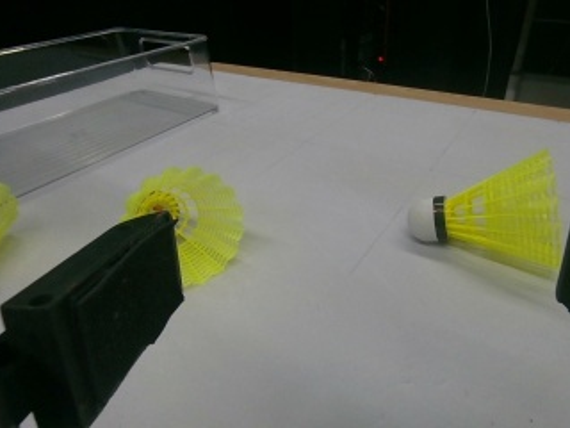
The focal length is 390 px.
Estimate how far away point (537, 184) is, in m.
0.189
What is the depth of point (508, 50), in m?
1.388
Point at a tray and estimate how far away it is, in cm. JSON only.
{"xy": [73, 97], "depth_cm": 30.4}
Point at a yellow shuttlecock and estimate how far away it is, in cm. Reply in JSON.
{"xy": [187, 191], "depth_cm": 21.4}
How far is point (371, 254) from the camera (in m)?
0.229
